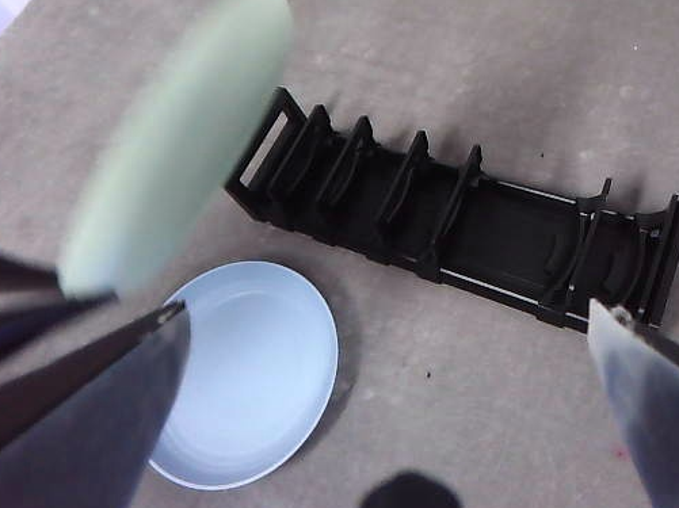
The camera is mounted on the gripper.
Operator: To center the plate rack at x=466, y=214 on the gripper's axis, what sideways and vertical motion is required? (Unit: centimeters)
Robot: 6.2 cm to the right, 15.0 cm down
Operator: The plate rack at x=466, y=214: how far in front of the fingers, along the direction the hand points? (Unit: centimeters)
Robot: 41.9 cm
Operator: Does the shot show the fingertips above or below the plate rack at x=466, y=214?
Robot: below
